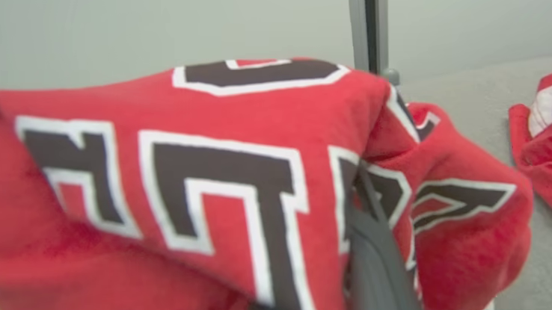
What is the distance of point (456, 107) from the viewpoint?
38.0 centimetres

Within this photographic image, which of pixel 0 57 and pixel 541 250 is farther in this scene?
pixel 0 57

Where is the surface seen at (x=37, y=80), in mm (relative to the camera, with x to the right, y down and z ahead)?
(-416, -133, 704)

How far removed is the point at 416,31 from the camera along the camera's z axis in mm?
690

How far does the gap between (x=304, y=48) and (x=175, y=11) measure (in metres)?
0.23

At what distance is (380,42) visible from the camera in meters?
0.70

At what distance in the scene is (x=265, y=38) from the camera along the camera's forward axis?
686 millimetres

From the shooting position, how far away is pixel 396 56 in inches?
28.46

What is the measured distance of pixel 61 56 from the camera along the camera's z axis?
0.68 m

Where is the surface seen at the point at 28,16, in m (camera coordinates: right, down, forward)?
(-0.399, -0.226, 0.642)

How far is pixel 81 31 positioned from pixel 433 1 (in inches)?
24.86

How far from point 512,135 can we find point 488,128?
0.03 metres

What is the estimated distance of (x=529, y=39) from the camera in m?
0.71

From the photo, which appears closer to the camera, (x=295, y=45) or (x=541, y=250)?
(x=541, y=250)

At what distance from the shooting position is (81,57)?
2.260ft

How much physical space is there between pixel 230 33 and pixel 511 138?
1.707 ft

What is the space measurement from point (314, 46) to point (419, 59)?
227 mm

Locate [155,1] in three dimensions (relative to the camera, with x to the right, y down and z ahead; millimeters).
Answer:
(-200, -257, 638)

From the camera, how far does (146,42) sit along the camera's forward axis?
0.68m

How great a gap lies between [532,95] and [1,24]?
79.4 cm
